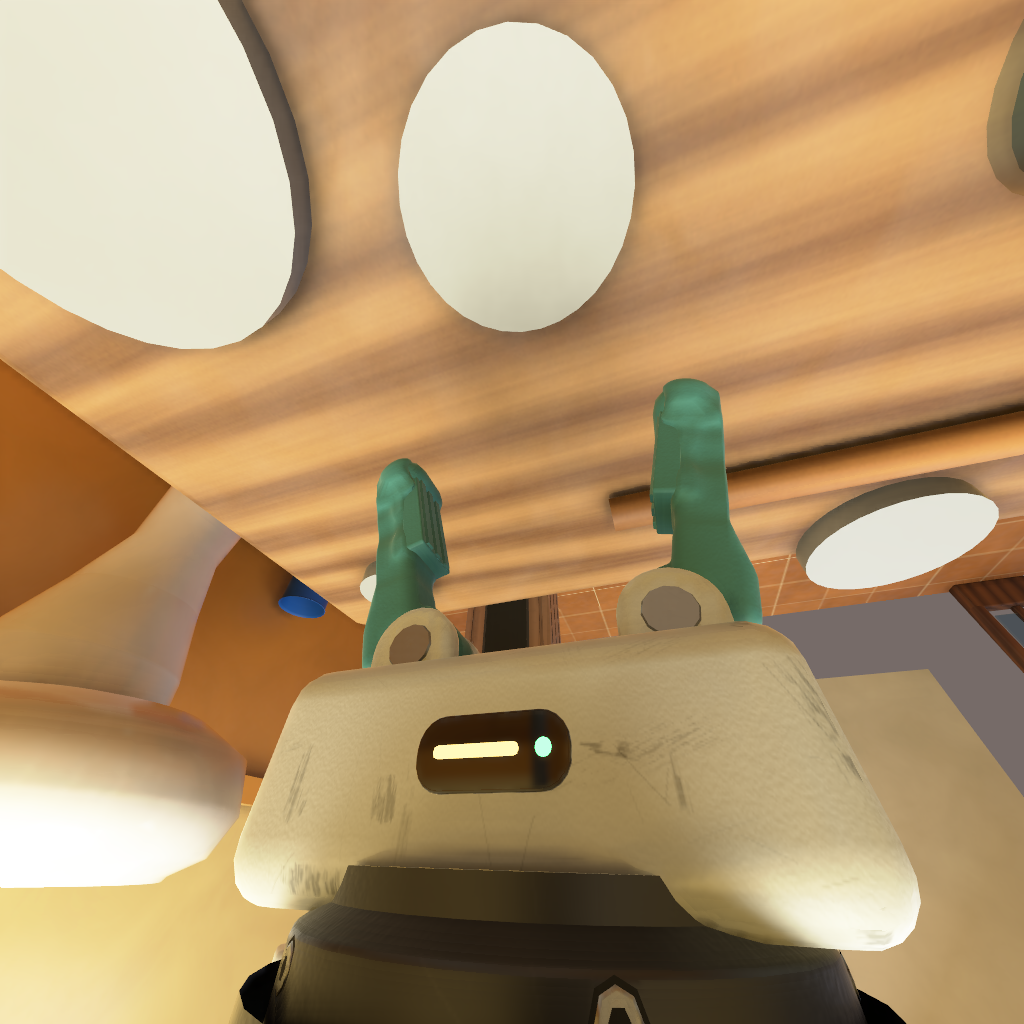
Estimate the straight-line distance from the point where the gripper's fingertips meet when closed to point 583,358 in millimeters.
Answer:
76

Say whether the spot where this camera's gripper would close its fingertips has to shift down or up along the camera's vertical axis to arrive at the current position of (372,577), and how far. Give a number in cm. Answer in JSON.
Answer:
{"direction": "down", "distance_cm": 7.0}

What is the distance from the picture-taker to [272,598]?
1699 millimetres

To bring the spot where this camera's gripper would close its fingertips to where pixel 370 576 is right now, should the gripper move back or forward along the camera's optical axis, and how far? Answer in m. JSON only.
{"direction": "forward", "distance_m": 0.159}

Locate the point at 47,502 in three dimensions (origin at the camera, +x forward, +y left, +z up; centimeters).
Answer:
(108.5, 135.9, 2.8)

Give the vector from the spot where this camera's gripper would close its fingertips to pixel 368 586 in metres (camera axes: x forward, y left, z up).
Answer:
(0.169, 0.120, -0.079)

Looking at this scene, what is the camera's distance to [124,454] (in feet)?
4.223

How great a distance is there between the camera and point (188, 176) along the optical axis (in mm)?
117

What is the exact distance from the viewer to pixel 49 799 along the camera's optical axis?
0.392 m

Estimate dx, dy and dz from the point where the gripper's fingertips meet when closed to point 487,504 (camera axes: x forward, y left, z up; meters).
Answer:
(0.121, 0.023, -0.016)

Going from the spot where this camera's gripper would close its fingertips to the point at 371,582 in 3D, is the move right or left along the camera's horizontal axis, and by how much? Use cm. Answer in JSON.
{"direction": "left", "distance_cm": 11.6}

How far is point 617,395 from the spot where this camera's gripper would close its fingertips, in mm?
86

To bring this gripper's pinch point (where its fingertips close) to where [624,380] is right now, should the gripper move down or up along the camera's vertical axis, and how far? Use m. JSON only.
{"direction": "up", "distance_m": 0.043}

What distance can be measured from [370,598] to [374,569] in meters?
0.036

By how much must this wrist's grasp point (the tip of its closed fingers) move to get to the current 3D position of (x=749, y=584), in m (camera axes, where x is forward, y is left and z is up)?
(-0.058, -0.033, -0.033)

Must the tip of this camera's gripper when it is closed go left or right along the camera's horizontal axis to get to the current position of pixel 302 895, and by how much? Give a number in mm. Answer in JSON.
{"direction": "left", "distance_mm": 31}

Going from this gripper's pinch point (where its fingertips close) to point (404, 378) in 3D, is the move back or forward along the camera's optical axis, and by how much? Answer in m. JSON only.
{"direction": "forward", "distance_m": 0.059}

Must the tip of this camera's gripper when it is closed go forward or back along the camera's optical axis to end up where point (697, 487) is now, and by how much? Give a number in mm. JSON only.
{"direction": "back", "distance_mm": 42}
